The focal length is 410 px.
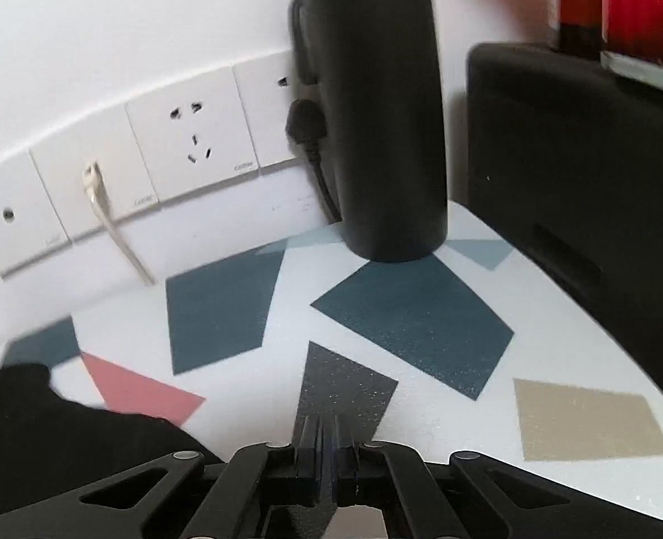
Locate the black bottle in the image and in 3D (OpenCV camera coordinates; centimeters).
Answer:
(378, 118), at (3.0, -9.7, 26.0)

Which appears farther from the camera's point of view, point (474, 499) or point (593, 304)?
point (593, 304)

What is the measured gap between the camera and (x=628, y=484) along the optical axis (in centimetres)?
14.5

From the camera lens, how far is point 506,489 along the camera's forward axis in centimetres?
7.5

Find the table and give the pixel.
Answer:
[587,326]

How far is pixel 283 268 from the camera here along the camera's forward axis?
0.329 m

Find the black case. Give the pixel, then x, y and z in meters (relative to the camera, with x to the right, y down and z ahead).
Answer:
(614, 202), at (0.176, -0.047, 0.219)

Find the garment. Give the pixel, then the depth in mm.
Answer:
(19,439), 210 mm

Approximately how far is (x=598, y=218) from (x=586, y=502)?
22.9 centimetres

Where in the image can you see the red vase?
[637, 6]

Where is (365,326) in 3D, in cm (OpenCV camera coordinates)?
(2.1, 3.5, 26.3)

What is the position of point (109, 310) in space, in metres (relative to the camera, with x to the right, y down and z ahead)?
(-0.192, 0.031, 0.330)

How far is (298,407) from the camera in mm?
220

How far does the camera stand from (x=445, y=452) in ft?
0.603

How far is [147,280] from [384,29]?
10.95 inches

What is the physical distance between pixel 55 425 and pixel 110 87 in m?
0.247

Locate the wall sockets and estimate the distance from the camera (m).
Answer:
(193, 140), 0.314 m

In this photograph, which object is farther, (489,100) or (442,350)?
(489,100)

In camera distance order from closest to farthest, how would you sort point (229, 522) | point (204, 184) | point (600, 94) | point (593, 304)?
point (229, 522)
point (600, 94)
point (593, 304)
point (204, 184)

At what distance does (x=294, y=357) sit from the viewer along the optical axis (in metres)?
0.251

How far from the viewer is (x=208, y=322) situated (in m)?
0.291

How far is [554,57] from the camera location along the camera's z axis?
0.779ft

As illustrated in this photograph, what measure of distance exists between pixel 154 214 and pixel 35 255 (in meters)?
0.118
